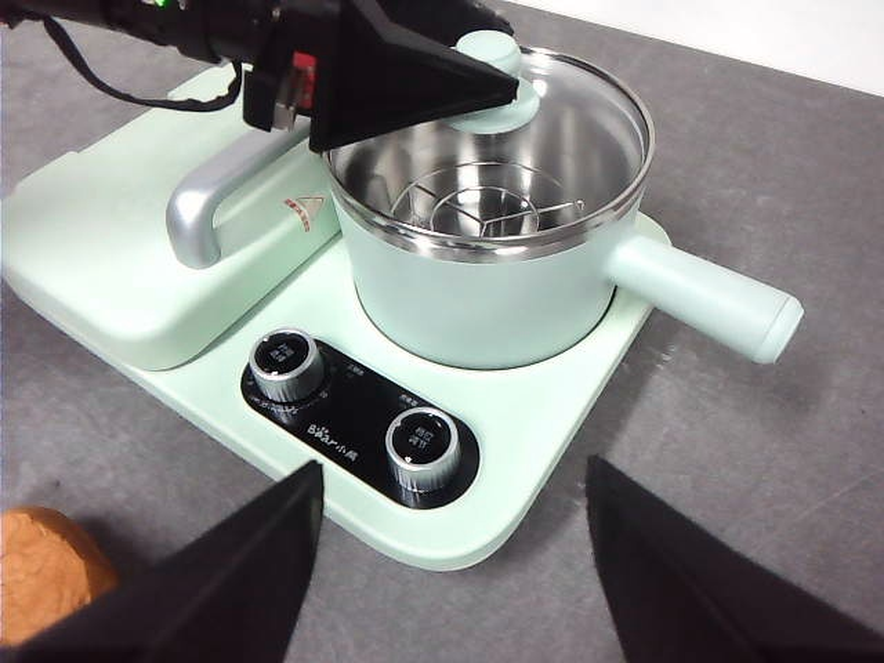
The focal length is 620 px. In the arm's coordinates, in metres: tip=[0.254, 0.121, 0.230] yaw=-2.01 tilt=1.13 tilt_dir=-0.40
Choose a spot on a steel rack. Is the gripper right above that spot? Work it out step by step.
Steel rack: pixel (484, 207)
Where the gripper would land: below the picture
Offset right in the picture: about 0.009 m
Offset up in the picture: about 0.239 m
Picture right, in the arm's axes = (cos(yaw), sin(yaw)) = (cos(-2.01), sin(-2.01)) = (-0.425, -0.905)
Picture up, in the arm's axes = (-sin(yaw), cos(yaw)) = (0.905, -0.425)
Move = offset right * picture right + offset up * picture up = 0.009 * (-0.425, -0.905) + 0.239 * (0.905, -0.425) = (0.212, -0.110) m
Target = tip + move = (0.254, 0.121) + (0.212, -0.110) = (0.466, 0.011) m
Length of the move = sqrt(0.212^2 + (-0.110)^2) = 0.239 m
Lined up (within 0.02 m)? 0.239 >= 0.02, so no
